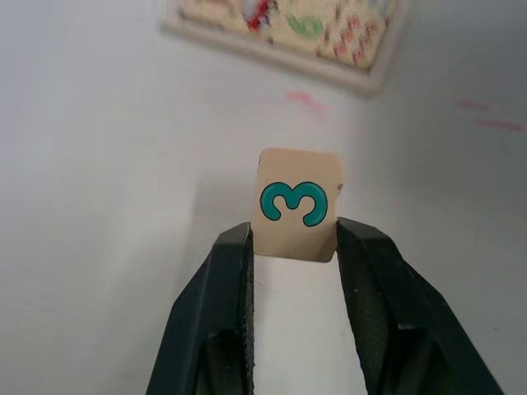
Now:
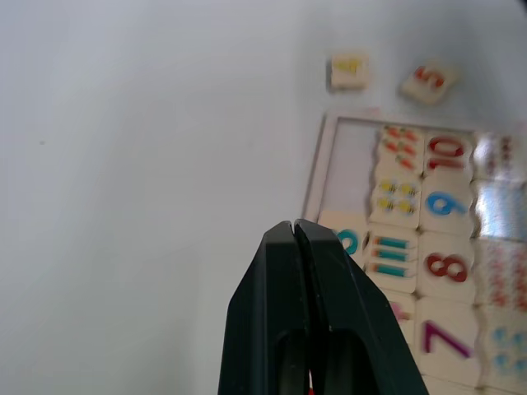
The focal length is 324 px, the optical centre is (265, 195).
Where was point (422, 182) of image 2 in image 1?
out of view
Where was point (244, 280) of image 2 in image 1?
on the gripper
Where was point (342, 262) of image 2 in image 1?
on the gripper
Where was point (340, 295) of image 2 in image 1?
on the gripper
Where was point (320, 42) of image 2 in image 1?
out of view
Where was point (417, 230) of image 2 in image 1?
out of view
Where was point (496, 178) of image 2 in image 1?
out of view
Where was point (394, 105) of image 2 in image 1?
out of view
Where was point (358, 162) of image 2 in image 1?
out of view
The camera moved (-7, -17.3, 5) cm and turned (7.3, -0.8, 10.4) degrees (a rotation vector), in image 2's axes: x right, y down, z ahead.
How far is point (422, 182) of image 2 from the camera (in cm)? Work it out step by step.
Match in image 1: out of view, so can't triangulate
Depth by eye ≈ 19.2 cm
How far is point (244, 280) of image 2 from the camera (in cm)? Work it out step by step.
Match in image 1: it moves with the camera, so can't triangulate
Depth by eye ≈ 7.3 cm
